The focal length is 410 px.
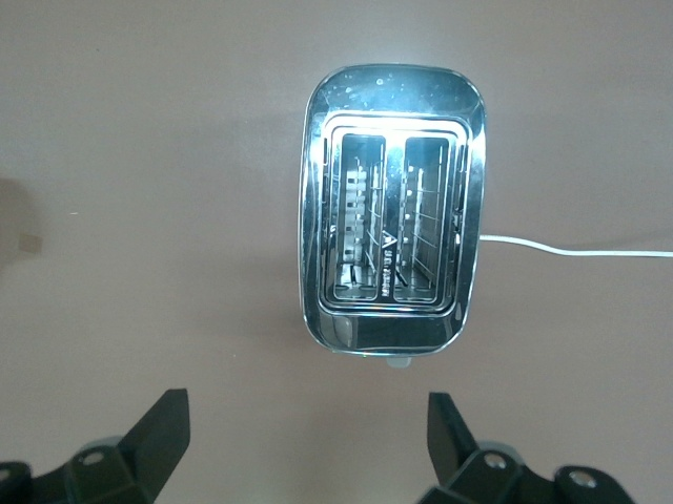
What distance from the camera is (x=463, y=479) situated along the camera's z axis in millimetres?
100

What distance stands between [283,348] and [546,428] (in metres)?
0.39

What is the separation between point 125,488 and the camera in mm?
97

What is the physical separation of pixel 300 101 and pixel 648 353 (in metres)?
0.58

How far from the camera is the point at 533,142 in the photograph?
51.3 centimetres

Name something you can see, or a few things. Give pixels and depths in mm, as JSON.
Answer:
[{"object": "toaster", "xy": [390, 248], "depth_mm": 348}]

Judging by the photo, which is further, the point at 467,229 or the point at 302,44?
the point at 302,44

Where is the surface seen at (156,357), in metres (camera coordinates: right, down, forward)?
(-0.253, 0.144, 0.559)

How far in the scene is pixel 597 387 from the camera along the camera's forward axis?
568 mm

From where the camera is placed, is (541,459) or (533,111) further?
(541,459)

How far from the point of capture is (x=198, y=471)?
1.932ft

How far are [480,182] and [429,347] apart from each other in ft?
0.49

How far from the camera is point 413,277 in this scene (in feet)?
1.34

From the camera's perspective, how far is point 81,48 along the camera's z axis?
0.49 m

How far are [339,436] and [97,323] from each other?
371 mm

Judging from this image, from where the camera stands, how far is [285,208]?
0.53 meters

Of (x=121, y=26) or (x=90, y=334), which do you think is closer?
(x=121, y=26)

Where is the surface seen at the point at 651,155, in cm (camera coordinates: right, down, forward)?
(39.9, -12.5, 51.5)
